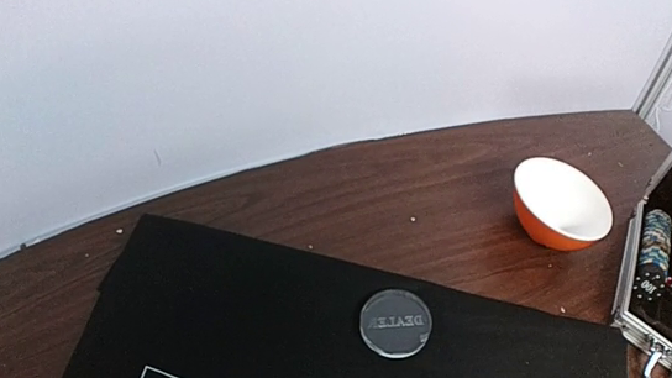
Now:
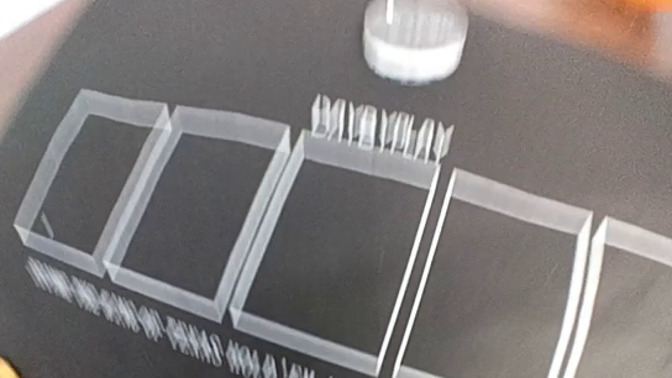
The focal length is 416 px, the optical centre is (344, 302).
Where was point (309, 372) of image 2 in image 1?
out of view
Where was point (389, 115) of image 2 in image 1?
out of view
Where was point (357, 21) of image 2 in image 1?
[353, 321]
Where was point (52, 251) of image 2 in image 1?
out of view
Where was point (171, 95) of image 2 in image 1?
out of view
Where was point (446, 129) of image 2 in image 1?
out of view
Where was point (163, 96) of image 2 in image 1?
out of view
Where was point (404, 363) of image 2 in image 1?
out of view
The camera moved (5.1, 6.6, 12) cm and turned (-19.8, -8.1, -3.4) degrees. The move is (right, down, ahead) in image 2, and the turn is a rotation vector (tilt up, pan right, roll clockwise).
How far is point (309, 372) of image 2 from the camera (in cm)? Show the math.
In image 1: out of view, so can't triangulate
Estimated depth ≈ 17.4 cm
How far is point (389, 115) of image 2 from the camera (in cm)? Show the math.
In image 1: out of view, so can't triangulate
Estimated depth ≈ 19.5 cm
